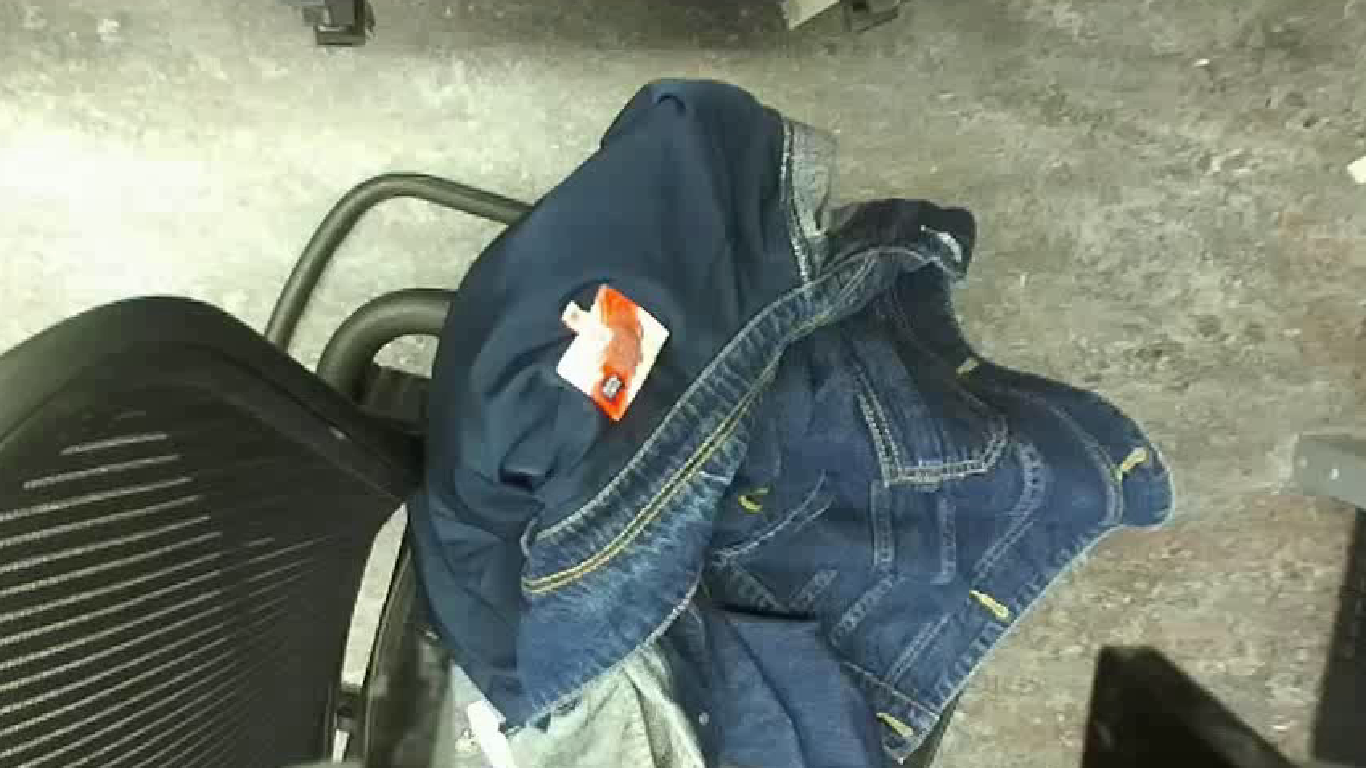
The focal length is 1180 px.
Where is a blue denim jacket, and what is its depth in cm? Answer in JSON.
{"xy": [600, 551], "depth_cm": 53.6}
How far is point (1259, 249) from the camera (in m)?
1.158
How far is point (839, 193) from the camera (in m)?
1.163
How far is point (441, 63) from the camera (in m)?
1.201
